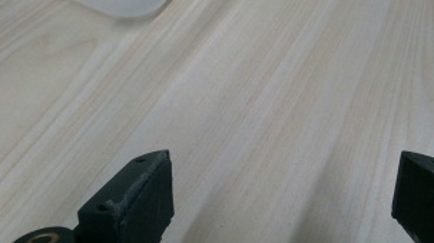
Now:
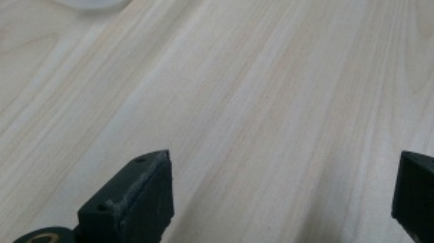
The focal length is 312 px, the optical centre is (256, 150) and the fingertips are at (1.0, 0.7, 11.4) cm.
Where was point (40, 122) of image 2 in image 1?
[80, 119]
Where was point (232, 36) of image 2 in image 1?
[257, 44]
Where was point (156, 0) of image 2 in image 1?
[186, 9]
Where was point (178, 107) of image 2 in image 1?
[206, 109]
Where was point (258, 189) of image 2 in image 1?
[279, 187]
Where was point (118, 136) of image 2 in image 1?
[150, 134]
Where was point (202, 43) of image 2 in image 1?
[229, 50]
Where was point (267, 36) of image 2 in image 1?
[289, 44]
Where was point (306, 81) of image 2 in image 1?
[326, 87]
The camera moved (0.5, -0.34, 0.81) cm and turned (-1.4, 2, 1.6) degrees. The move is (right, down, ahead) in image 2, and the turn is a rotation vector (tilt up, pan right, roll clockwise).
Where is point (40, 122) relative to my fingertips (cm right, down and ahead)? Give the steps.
Same point in image 1: (80, 119)
Lens distortion: small
Corrected for the turn = (80, 119) rotated by (1.4, -2, -1.6) degrees = (64, 116)
Shift in x = 64 - 40 = 24 px
Pixels from centre = 64 - 256 = -192 px
Depth = (focal length · move right - pixels from centre · move ahead) / shift = (312 · 0.5 - (-192) · 0.81) / 24 = (156 - (-155.52)) / 24 = 311.52 / 24 = 13.0 cm
Right of the camera = (x - centre x) · depth / focal length = (40 - 256) · 13.0 / 312 = -9.0 cm
Down from the camera = (y - centre y) · depth / focal length = (122 - 150) · 13.0 / 312 = -1.2 cm
Offset = (right, down, depth) - fingertips = (-9.0, -1.2, 13.0) - (1.0, 0.7, 11.4) = (-10.0, -1.9, 1.6) cm
Is that point where the fingertips would close? no
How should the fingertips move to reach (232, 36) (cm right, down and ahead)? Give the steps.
Same point in image 1: (257, 44)
Lens distortion: small
Corrected for the turn = (257, 44) rotated by (1.4, -2, -1.6) degrees = (243, 36)
Shift in x = 243 - 232 = 11 px
Pixels from centre = 243 - 256 = -13 px
Depth = (focal length · move right - pixels from centre · move ahead) / shift = (312 · 0.5 - (-13) · 0.81) / 11 = (156 - (-10.53)) / 11 = 166.53 / 11 = 15.1 cm
Right of the camera = (x - centre x) · depth / focal length = (232 - 256) · 15.1 / 312 = -1.2 cm
Down from the camera = (y - centre y) · depth / focal length = (36 - 150) · 15.1 / 312 = -5.5 cm
Offset = (right, down, depth) - fingertips = (-1.2, -5.5, 15.1) - (1.0, 0.7, 11.4) = (-2.2, -6.2, 3.7) cm
Is that point where the fingertips would close? no
